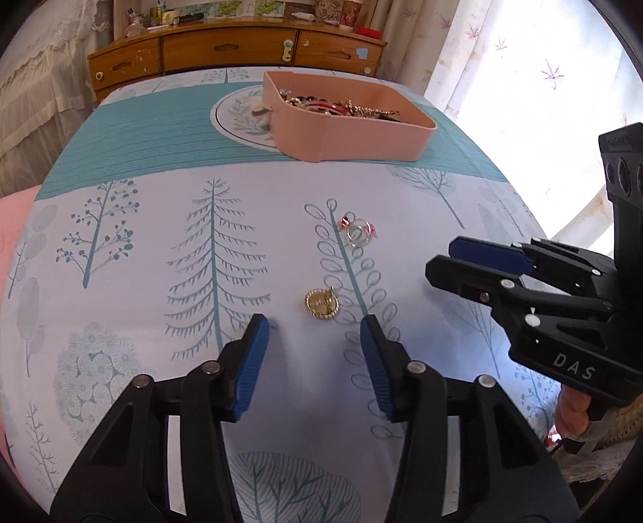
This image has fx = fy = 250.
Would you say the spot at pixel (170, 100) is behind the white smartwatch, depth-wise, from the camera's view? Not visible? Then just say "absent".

absent

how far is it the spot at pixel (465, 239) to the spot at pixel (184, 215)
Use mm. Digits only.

191

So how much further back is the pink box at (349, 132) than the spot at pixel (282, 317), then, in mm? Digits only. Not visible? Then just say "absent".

63

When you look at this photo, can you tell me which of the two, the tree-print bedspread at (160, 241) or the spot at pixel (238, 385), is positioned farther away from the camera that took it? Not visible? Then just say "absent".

tree-print bedspread at (160, 241)

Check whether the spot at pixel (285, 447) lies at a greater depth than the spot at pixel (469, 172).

No

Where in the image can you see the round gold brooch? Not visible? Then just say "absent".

(321, 304)

